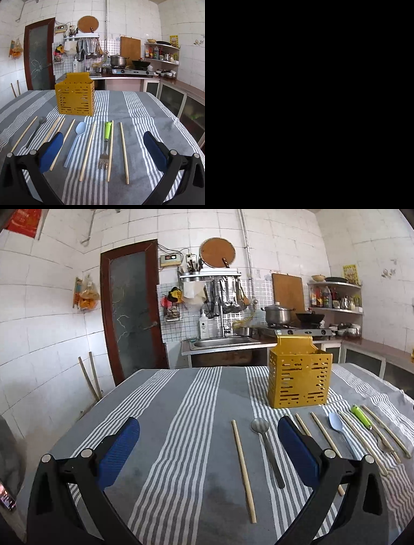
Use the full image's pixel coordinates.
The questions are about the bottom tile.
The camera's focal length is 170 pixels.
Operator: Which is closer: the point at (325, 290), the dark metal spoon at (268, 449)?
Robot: The dark metal spoon at (268, 449).
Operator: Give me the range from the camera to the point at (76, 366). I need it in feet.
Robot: Approx. 4.1 feet.
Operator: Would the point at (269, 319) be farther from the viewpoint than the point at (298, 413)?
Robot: Yep.
